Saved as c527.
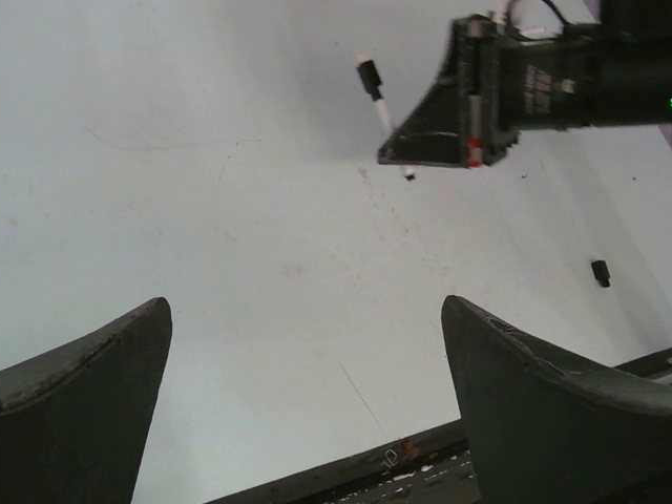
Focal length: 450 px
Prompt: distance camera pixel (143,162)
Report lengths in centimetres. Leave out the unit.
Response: 40.2

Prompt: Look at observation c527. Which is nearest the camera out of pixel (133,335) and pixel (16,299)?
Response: pixel (133,335)

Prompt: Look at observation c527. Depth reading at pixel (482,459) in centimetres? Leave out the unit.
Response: 11.6

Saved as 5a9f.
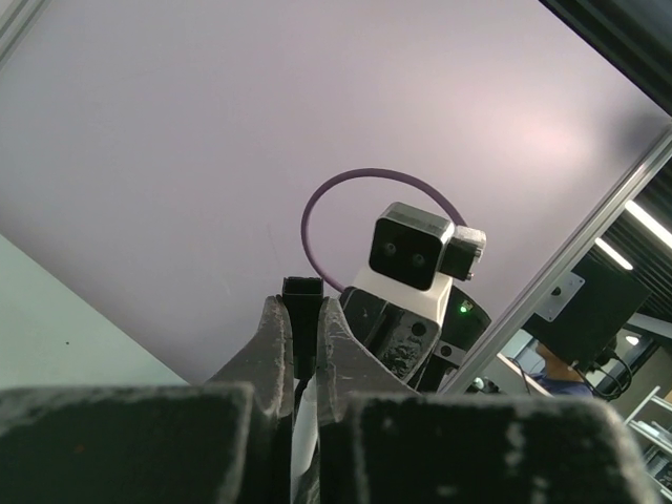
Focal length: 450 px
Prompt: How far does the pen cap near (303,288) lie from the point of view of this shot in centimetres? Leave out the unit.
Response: 14.0

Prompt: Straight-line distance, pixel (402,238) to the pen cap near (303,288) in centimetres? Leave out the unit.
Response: 12.8

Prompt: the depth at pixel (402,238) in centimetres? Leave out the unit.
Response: 25.7

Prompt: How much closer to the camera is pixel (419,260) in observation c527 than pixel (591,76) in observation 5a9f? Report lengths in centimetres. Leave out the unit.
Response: 35.7

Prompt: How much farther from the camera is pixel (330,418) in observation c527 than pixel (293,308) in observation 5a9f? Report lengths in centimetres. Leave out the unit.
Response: 24.5

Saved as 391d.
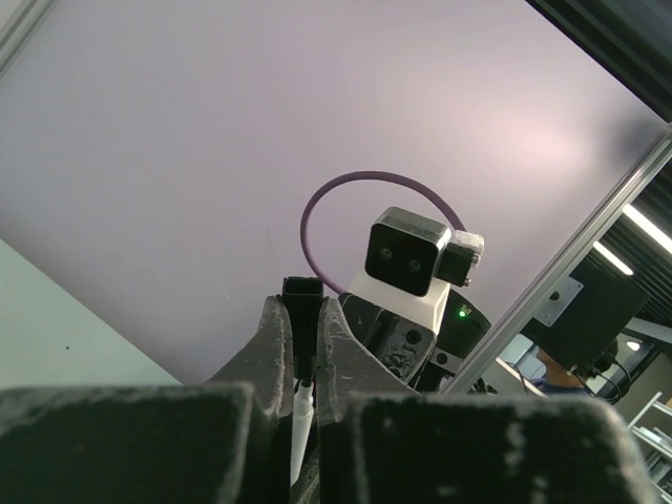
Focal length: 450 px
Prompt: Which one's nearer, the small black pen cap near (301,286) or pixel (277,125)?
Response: small black pen cap near (301,286)

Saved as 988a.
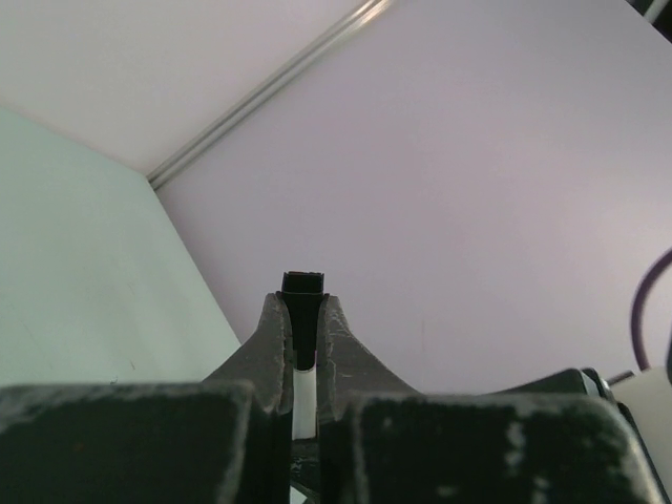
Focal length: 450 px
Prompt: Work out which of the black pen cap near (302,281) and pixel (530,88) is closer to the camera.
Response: black pen cap near (302,281)

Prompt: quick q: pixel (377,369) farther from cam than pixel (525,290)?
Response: No

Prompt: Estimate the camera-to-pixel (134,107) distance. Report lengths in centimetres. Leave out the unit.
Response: 79.7

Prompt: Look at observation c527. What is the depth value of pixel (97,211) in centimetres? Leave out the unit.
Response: 36.8

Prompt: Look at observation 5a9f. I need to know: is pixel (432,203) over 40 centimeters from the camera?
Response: Yes

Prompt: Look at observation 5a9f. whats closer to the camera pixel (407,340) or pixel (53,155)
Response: pixel (407,340)

